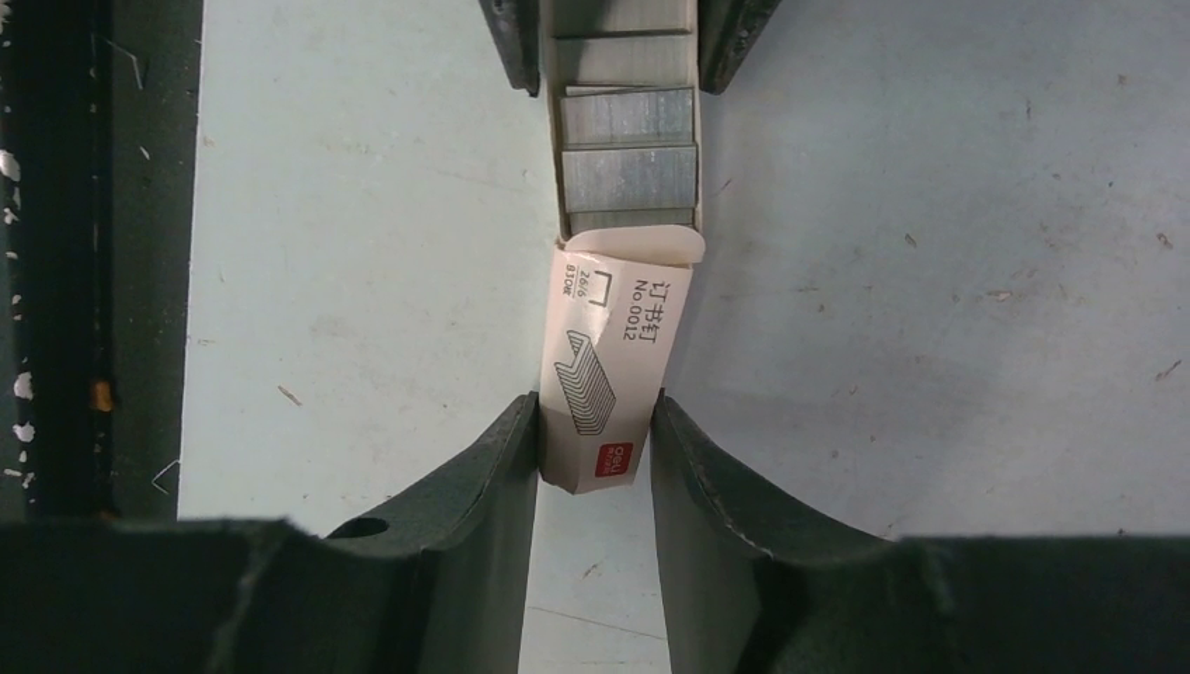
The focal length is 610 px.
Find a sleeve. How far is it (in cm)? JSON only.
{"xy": [613, 358], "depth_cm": 12.7}
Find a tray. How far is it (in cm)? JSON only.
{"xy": [625, 63], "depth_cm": 11.5}
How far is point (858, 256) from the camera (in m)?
0.143
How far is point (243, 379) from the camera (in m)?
0.149
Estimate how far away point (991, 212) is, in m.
0.140
